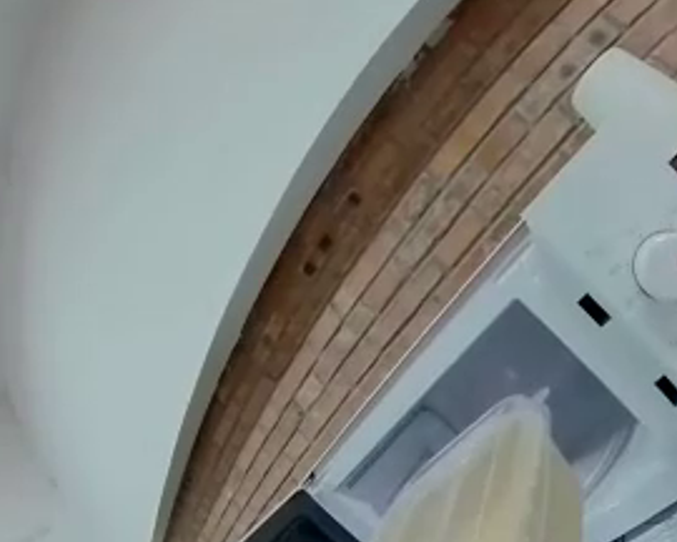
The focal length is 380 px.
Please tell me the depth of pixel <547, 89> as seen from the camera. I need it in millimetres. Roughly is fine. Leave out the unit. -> 606
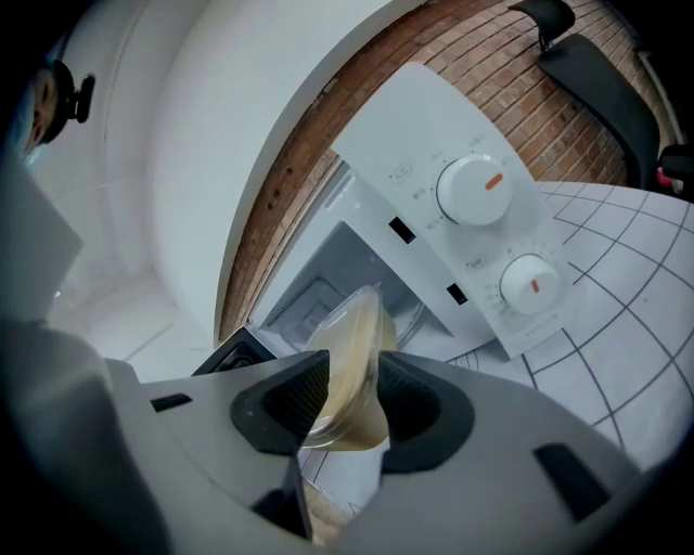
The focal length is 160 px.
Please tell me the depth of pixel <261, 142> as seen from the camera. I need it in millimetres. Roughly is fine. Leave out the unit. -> 432
